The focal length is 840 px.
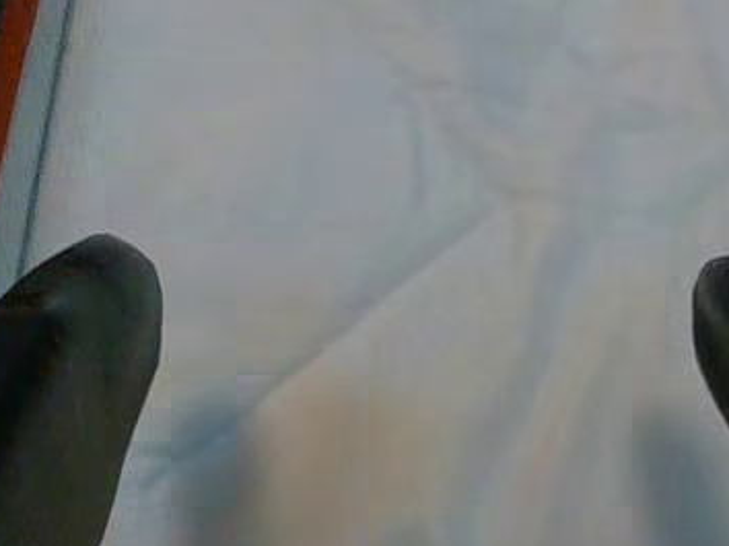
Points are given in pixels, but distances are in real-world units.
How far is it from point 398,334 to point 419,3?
73mm

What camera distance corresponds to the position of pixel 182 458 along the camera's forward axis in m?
0.14

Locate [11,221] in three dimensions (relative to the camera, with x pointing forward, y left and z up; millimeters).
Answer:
(156, 66, 10)

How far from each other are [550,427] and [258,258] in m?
0.06

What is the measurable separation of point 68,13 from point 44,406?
13.4 centimetres

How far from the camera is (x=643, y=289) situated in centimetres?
15.1

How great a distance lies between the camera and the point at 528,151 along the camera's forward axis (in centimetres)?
16.2

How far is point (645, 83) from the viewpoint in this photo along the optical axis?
0.540 ft

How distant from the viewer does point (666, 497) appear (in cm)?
13.9

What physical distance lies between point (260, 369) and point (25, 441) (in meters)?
0.08

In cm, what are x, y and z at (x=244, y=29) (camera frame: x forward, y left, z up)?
(17.5, 2.6, 5.2)

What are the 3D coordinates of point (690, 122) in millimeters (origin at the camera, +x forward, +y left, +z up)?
(161, -64, 29)

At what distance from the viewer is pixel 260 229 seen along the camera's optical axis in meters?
0.16

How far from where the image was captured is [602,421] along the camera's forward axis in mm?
143

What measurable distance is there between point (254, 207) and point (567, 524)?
0.258 feet

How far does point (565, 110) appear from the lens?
16.4 cm

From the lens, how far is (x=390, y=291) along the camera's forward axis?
0.15 m
